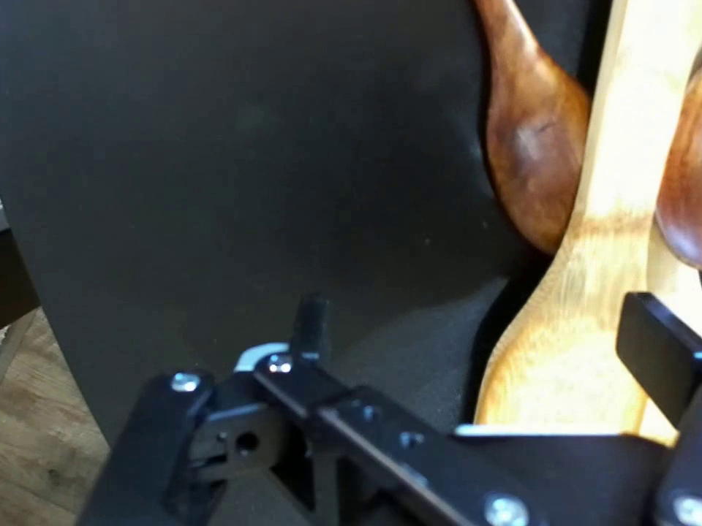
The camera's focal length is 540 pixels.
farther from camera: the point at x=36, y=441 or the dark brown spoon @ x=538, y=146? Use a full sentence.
Of the point at x=36, y=441 and the dark brown spoon @ x=538, y=146, the one with the larger depth is the point at x=36, y=441.
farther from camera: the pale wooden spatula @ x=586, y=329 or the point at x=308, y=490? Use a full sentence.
Of the pale wooden spatula @ x=586, y=329 and the point at x=308, y=490, the one with the larger depth is the pale wooden spatula @ x=586, y=329.
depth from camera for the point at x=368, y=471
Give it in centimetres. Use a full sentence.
Looking through the camera, the point at x=368, y=471 is about 8.3 cm away.
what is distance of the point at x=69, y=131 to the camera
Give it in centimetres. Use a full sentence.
The camera sees the point at x=69, y=131 at a depth of 18.4 cm.
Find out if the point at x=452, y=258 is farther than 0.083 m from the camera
Yes
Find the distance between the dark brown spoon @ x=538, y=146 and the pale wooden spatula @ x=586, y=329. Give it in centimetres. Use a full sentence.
The dark brown spoon @ x=538, y=146 and the pale wooden spatula @ x=586, y=329 sit about 6.2 cm from each other.
